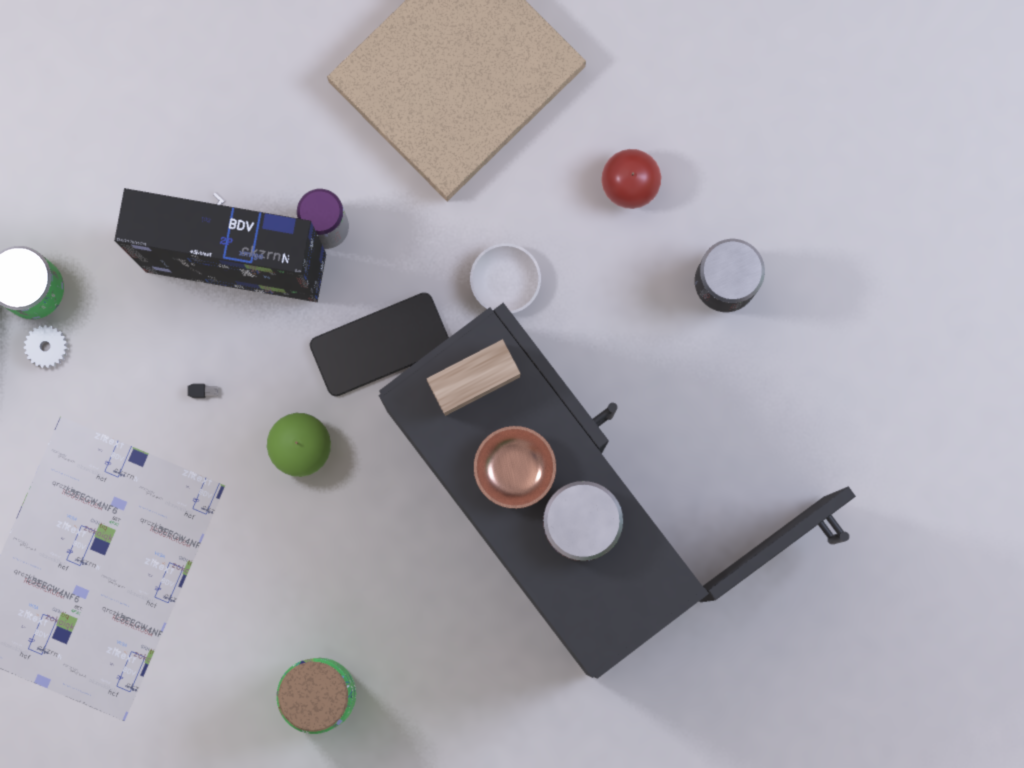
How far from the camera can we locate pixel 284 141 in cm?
353.6

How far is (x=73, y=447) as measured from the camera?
350.6 centimetres

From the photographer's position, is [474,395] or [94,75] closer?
[474,395]

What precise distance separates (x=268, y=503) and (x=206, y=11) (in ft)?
1.928

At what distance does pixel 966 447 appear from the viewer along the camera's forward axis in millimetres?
3509

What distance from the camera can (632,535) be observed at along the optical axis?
10.639 feet

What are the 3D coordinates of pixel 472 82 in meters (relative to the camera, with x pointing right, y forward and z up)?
(-0.046, 3.503, 0.352)

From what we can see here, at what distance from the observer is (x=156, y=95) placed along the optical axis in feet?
11.616

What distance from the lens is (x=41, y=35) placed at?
3.546m

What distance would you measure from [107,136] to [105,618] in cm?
56.7

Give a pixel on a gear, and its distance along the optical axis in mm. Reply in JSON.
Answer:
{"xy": [54, 350], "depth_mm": 3499}

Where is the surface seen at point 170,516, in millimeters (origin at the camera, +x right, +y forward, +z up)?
(-399, 3500, -155)

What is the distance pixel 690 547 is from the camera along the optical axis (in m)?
3.499

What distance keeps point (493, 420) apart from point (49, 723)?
667 millimetres

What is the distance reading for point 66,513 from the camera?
349.9cm

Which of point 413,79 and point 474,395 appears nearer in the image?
point 474,395

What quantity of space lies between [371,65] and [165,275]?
345 mm

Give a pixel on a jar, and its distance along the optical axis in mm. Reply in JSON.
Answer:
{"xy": [316, 695], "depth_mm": 3350}
